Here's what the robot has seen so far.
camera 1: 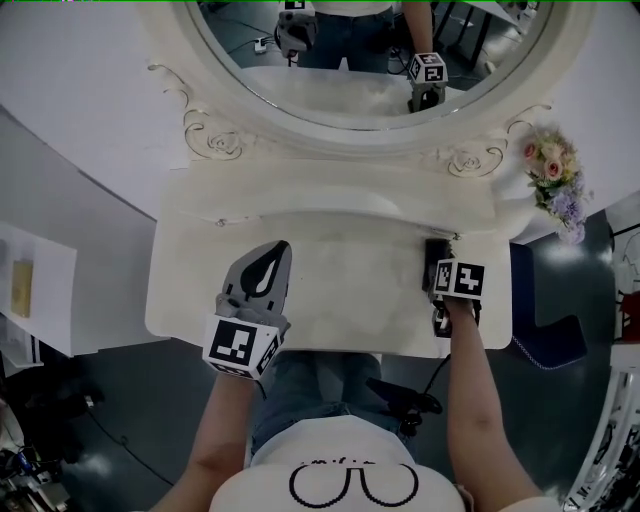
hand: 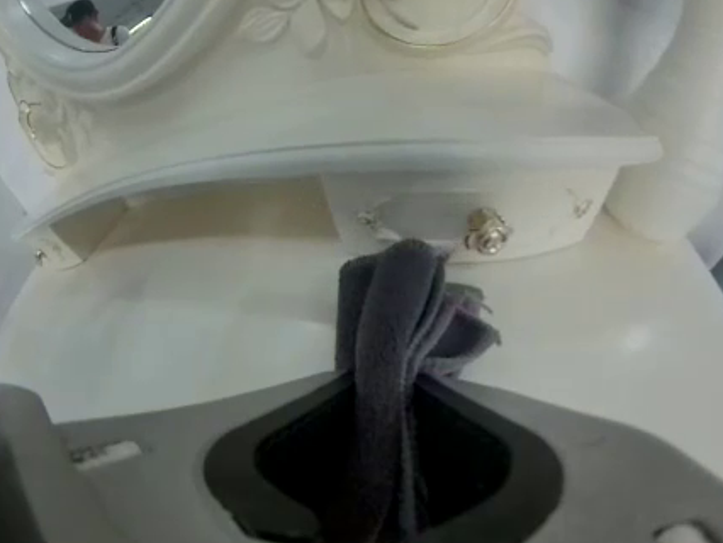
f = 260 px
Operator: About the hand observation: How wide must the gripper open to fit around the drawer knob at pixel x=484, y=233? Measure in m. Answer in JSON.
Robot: {"estimate_m": 0.021}
